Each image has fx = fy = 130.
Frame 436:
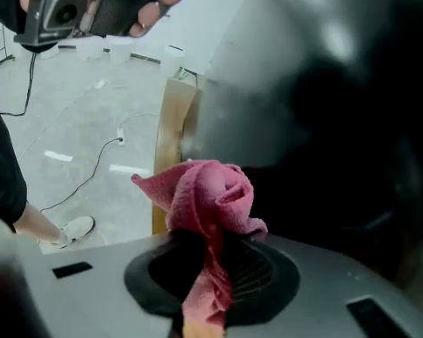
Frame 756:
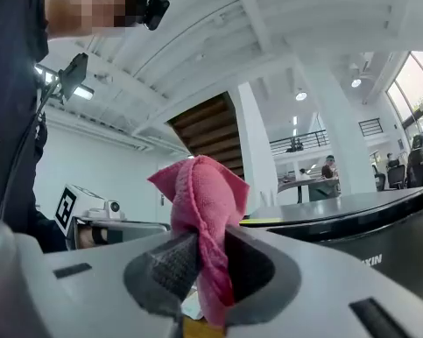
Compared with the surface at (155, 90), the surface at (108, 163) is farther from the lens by 64 cm.
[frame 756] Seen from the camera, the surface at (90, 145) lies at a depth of 215 cm.
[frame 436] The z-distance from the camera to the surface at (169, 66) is 202 cm.
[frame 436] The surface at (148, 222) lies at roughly 84 cm from the camera.
